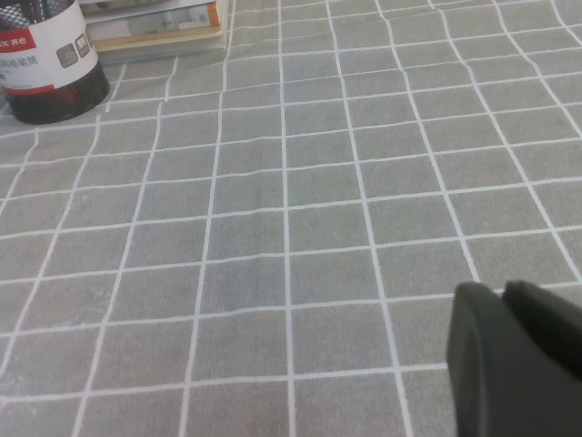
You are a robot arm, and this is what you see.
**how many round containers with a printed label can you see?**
there's one round container with a printed label.

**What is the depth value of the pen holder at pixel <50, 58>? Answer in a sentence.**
It's about 425 millimetres away.

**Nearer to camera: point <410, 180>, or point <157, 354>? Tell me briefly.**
Point <157, 354>, by the look of it.

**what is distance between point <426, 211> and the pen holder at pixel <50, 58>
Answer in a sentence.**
The distance is about 307 millimetres.

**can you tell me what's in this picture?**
it shows a grey surface with a grid of white lines, a dark round container with a red and white label and what looks like a stack of books at the top left, and a dark gripper part at the bottom right.

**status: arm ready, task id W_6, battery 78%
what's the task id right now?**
the task id is W_6.

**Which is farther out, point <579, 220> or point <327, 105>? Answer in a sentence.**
The more distant is point <327, 105>.

